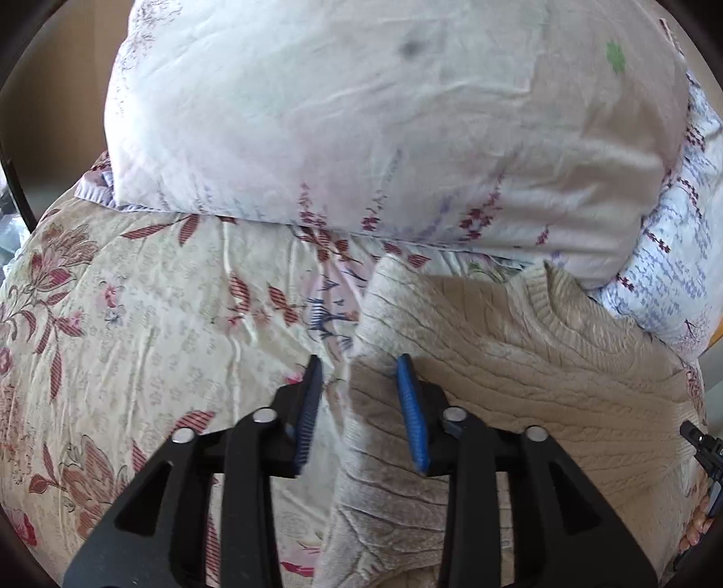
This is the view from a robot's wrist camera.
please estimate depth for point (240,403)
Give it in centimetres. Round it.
about 12 cm
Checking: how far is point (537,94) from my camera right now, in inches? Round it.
about 3 in
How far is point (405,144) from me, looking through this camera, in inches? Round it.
about 5 in
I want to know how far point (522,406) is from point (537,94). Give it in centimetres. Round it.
about 17 cm
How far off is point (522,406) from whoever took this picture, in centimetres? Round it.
about 14 cm
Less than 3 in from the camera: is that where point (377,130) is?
no
